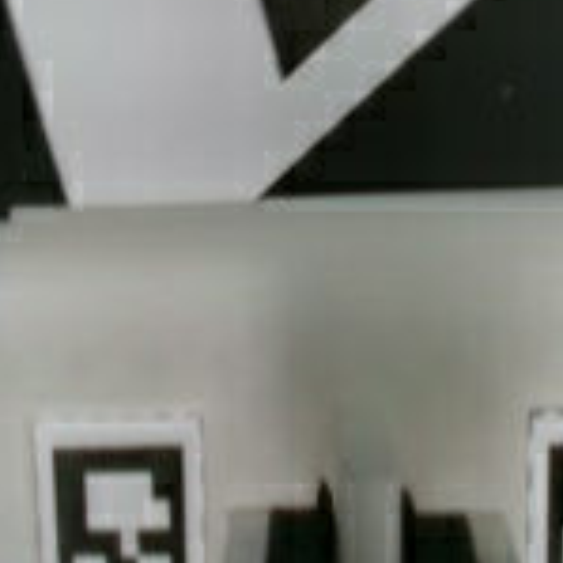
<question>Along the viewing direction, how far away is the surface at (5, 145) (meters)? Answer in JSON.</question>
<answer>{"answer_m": 0.15}</answer>
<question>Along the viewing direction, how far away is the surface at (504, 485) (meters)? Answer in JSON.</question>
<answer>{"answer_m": 0.08}</answer>
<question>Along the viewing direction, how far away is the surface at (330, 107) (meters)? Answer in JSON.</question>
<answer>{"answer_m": 0.14}</answer>
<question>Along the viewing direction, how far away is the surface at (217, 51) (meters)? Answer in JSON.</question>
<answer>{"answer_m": 0.14}</answer>
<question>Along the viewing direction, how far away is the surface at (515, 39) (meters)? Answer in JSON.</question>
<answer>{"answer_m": 0.13}</answer>
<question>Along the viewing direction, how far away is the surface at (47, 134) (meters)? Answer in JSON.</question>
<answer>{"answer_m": 0.14}</answer>
